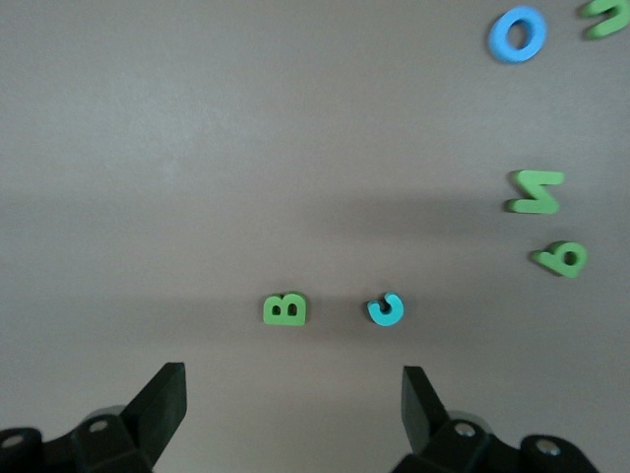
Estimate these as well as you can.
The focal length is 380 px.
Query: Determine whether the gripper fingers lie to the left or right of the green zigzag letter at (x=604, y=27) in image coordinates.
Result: left
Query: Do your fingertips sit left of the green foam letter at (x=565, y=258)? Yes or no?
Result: yes
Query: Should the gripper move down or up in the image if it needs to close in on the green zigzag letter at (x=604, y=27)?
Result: up
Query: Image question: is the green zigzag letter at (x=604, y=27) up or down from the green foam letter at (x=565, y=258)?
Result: up
